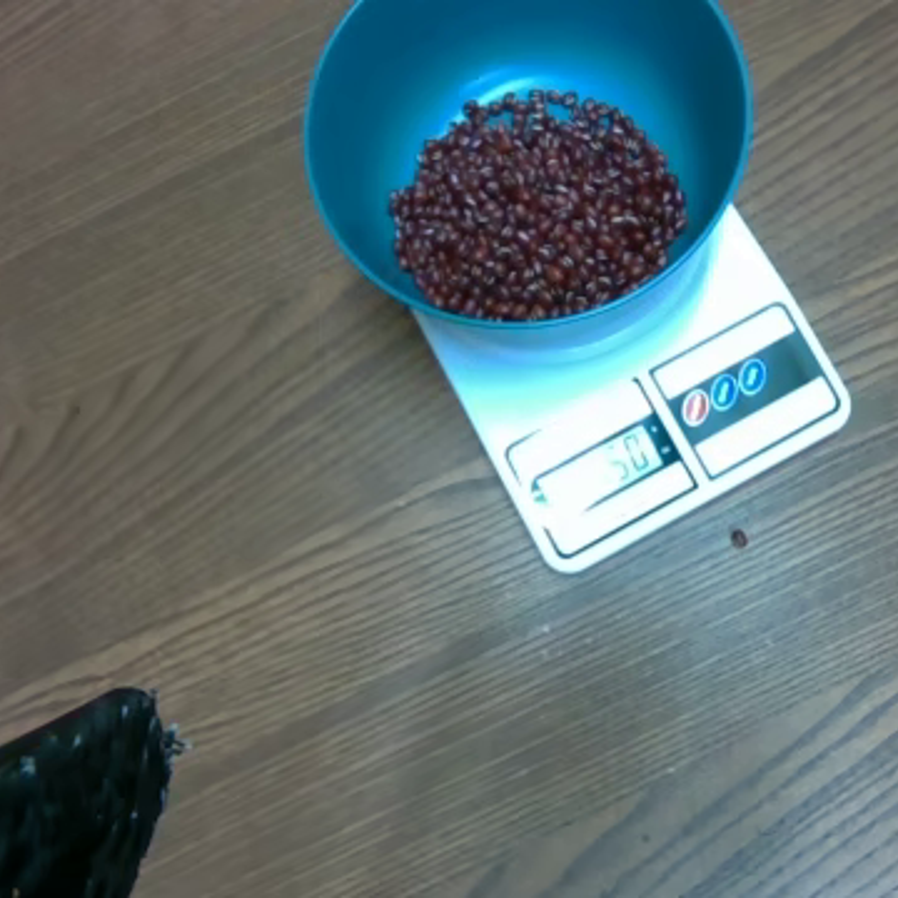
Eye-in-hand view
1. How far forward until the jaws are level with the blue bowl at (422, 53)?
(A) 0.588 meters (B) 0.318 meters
(B)
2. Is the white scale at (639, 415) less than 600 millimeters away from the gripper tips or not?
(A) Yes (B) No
(A)
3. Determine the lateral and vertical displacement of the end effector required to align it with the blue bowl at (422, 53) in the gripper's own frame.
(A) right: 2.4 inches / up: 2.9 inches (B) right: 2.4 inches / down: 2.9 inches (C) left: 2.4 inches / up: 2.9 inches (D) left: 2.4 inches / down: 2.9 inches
(C)
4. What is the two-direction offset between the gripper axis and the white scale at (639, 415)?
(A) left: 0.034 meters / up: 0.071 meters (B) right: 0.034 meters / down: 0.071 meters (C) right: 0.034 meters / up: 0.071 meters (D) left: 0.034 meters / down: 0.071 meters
(B)
